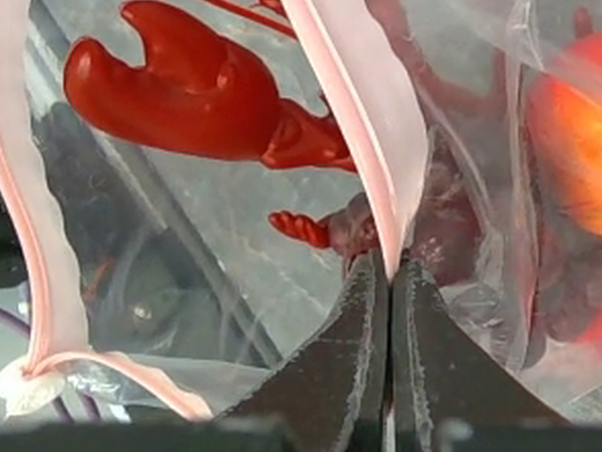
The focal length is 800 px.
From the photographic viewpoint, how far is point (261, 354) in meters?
0.534

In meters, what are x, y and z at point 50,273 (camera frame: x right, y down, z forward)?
(-0.068, 0.012, 0.230)

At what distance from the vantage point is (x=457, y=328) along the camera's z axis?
106 millimetres

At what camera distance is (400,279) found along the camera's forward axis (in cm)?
13.1

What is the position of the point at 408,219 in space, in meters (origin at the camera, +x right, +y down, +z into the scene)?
(0.018, -0.001, 0.136)

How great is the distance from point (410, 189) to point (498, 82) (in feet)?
0.188

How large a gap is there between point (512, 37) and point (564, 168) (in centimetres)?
3.7

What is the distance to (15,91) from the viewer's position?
0.235 m

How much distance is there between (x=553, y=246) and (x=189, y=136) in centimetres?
11.3

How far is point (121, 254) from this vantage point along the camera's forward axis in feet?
1.958

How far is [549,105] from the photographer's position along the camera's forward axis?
0.621ft

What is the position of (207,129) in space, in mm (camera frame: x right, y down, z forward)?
(-28, -30, 247)

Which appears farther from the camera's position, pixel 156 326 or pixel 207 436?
pixel 156 326

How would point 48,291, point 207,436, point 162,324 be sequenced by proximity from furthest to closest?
point 162,324
point 48,291
point 207,436

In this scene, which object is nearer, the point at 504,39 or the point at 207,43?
the point at 504,39

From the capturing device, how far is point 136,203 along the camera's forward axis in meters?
0.596

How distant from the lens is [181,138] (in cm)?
24.5

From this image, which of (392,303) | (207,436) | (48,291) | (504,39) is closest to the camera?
(207,436)

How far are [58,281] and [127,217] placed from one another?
36.8 cm

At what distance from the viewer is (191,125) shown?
0.805ft

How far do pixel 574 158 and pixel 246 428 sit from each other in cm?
17.6
